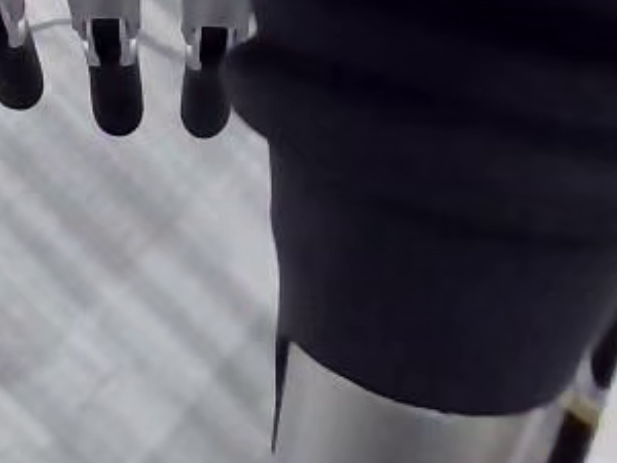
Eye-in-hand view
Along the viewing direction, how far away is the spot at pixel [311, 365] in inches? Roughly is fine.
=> It's roughly 3 inches from the lens.
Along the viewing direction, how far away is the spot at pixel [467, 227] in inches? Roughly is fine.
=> It's roughly 3 inches from the lens.
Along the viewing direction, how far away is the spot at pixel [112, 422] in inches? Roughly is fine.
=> It's roughly 24 inches from the lens.
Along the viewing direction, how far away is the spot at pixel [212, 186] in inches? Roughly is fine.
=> It's roughly 29 inches from the lens.
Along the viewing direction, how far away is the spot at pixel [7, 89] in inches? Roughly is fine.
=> It's roughly 7 inches from the lens.
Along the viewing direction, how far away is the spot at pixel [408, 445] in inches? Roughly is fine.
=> It's roughly 3 inches from the lens.
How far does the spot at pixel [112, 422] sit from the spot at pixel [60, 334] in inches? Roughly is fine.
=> Straight line: 4 inches.
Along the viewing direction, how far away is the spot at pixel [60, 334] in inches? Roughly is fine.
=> 24 inches, roughly.
